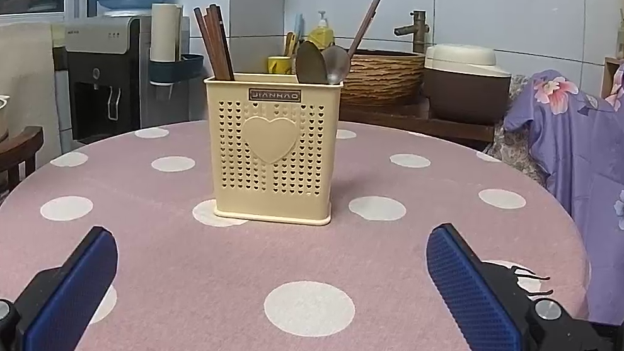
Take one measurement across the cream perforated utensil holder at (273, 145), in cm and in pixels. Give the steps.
Real span ≈ 13.0 cm
Edge pixels: (211, 142), (334, 153)
Span in pixels = sqrt((334 - 211)^2 + (153 - 142)^2) = 123 px
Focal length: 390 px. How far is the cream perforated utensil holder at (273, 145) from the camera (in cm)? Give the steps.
Depth = focal length * real span / span in pixels = 390 * 13.0 / 123 = 41.2 cm
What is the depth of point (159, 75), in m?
1.074
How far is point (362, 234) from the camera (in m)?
0.392
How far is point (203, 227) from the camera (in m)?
0.403
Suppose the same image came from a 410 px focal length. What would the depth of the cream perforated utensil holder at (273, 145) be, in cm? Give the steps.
Depth = focal length * real span / span in pixels = 410 * 13.0 / 123 = 43.3 cm
